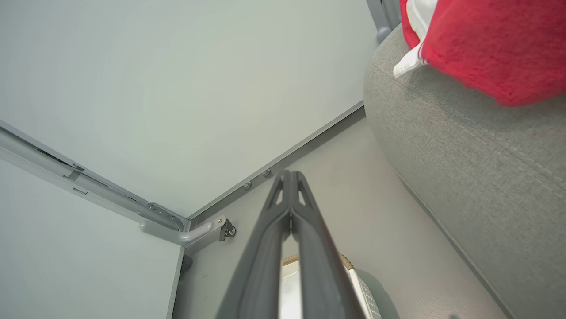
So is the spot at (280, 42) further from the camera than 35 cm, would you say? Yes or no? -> yes
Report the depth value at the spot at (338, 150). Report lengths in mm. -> The camera is 721 mm from the spot at (338, 150).
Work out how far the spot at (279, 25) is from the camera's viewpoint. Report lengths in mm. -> Close to 524 mm.
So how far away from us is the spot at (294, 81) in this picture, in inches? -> 24.2 in.
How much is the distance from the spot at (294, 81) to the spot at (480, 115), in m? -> Approximately 0.490 m.
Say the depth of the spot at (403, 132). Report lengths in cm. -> It's 27.8 cm away.
